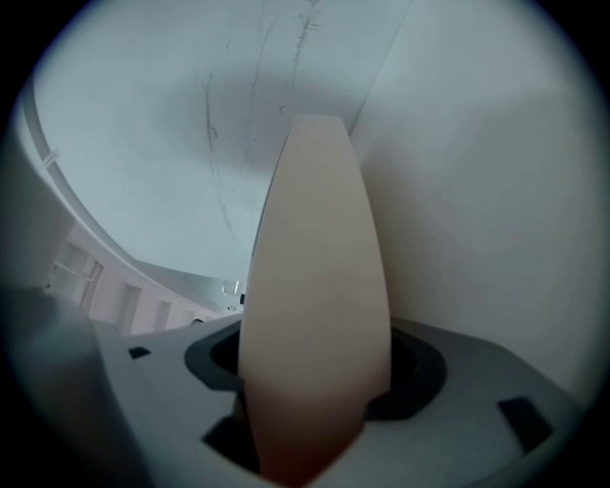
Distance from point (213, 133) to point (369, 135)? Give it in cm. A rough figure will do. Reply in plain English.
The segment joining point (369, 135) and point (213, 133) has a length of 30 cm.

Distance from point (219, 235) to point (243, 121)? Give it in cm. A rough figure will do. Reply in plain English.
The segment joining point (243, 121) and point (219, 235) has a length of 44 cm.

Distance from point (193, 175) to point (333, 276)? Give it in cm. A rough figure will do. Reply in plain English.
The segment joining point (333, 276) and point (193, 175) has a length of 44 cm.

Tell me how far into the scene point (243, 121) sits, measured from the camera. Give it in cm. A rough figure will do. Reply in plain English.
The camera is separated from point (243, 121) by 22 cm.

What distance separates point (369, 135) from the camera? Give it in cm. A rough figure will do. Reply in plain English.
Looking through the camera, point (369, 135) is about 19 cm away.

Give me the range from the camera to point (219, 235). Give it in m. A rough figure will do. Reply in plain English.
Point (219, 235) has a depth from the camera of 0.52 m.

